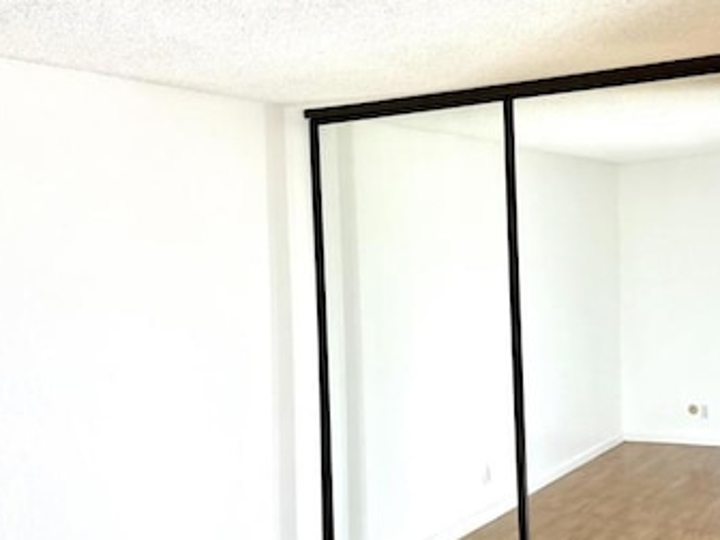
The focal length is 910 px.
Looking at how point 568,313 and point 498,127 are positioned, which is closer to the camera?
point 498,127

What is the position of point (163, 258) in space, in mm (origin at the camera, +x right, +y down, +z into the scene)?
(-760, -50, 3652)

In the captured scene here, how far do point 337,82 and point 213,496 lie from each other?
177cm

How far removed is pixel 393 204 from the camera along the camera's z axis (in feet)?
14.3

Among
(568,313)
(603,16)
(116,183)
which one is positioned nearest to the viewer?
(603,16)

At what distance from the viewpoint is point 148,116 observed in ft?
11.8

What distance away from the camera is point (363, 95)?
4.01 meters

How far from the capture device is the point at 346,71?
11.4 feet

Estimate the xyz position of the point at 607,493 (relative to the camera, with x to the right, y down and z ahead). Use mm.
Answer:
(1370, 1236, 4957)

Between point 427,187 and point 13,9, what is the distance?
2.19 meters

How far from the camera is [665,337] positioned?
466 centimetres

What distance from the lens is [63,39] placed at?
9.46ft

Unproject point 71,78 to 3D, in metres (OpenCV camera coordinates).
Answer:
(-1.02, -0.69, 3.32)

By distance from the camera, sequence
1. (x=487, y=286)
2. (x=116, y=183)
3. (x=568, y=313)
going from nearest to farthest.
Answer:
(x=116, y=183), (x=487, y=286), (x=568, y=313)

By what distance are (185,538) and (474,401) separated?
1.46 m

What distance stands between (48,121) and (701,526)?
3.58m

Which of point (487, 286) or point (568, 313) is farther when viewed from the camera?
point (568, 313)

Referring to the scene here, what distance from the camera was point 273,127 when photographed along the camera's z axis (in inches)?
165

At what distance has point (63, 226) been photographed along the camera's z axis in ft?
10.8

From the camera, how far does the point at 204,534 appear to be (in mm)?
3806

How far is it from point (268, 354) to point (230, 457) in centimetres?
48

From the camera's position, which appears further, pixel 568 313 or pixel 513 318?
pixel 568 313

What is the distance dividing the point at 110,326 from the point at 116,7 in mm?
1323
